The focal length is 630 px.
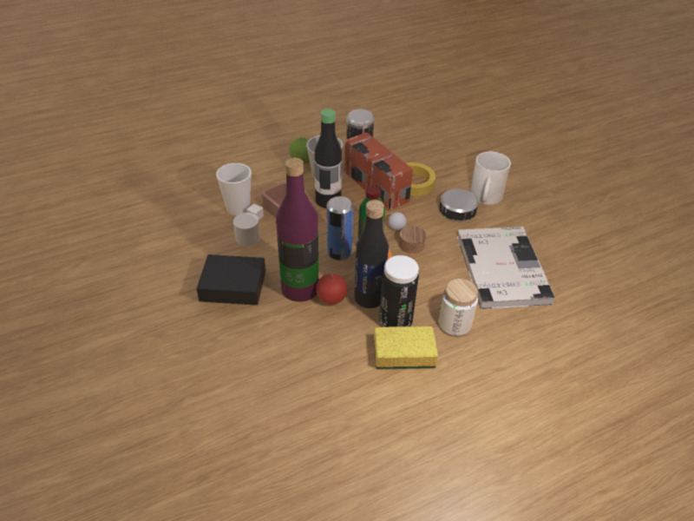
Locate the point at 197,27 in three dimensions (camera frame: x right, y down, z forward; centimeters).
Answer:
(-50.8, -79.1, 214.5)

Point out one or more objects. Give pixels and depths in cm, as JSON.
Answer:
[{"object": "can", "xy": [458, 205], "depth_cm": 141.0}, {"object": "bottle", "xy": [327, 161], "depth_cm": 135.9}, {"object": "sponge", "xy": [405, 347], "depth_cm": 111.3}]

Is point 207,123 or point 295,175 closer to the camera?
point 295,175

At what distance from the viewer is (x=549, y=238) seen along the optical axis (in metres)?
1.387

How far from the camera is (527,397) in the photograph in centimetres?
108.5

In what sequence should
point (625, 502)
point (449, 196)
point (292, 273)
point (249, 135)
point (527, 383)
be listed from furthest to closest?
point (249, 135) → point (449, 196) → point (292, 273) → point (527, 383) → point (625, 502)

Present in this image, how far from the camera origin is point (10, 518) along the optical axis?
917 mm

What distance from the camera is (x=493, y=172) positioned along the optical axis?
140.8cm

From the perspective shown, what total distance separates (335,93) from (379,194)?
691mm

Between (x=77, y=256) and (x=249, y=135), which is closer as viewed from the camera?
(x=77, y=256)

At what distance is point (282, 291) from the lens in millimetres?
1247

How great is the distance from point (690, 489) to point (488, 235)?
1.979 feet

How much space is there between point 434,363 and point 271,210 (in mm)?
531

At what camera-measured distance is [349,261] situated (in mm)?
1322

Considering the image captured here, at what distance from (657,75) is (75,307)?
70.05 inches

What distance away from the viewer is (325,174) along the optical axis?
1383mm

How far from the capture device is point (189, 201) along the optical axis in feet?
4.790

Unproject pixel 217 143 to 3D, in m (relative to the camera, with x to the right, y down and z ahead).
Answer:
(-0.336, -0.302, 1.634)
